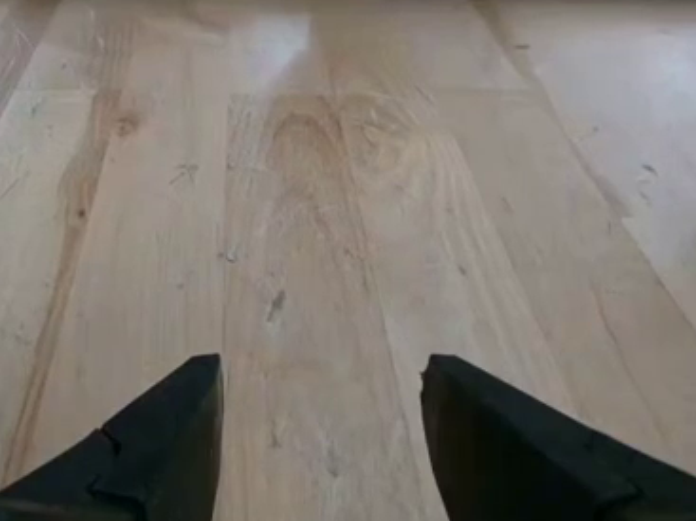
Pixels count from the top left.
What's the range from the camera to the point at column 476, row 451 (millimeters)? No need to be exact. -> 86 millimetres from the camera.
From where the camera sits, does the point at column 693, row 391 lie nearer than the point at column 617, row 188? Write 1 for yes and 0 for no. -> 1
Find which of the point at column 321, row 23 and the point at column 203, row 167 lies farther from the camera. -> That would be the point at column 321, row 23.
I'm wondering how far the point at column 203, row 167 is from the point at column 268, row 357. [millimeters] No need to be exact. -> I get 91 millimetres.
